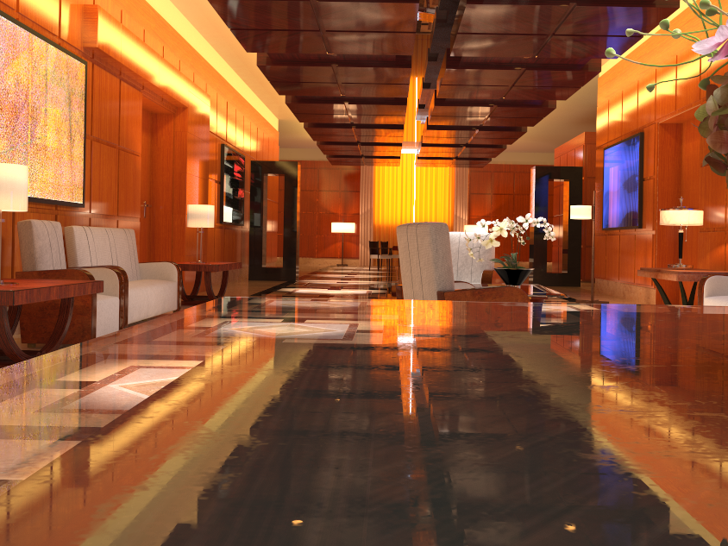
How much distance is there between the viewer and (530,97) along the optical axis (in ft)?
40.9

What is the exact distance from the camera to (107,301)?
19.9ft

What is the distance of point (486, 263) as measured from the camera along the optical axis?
769cm

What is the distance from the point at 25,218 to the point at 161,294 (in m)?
1.66

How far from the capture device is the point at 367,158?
72.5ft

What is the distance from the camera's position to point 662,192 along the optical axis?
35.6ft

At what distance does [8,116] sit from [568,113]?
604 inches

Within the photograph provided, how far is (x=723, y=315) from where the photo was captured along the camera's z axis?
1061mm

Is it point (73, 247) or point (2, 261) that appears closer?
point (2, 261)

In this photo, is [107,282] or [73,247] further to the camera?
[73,247]

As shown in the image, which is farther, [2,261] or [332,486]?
[2,261]

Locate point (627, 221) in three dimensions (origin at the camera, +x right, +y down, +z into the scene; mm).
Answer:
(4170, -818, 11955)

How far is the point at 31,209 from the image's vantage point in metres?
6.73

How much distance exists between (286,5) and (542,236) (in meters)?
9.30

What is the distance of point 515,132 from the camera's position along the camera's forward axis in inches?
643

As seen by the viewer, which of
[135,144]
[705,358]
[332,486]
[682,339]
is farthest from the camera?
[135,144]

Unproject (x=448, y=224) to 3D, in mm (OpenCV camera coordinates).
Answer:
(3042, -1730, 27214)

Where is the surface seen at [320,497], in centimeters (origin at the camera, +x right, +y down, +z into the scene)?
(-2, 8, 28)

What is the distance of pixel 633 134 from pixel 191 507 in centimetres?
1256

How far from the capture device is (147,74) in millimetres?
9172

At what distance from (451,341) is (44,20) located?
7.11 metres

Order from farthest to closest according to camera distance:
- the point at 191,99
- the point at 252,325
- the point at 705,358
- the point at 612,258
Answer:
the point at 612,258, the point at 191,99, the point at 252,325, the point at 705,358

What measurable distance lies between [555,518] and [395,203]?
27.1 m
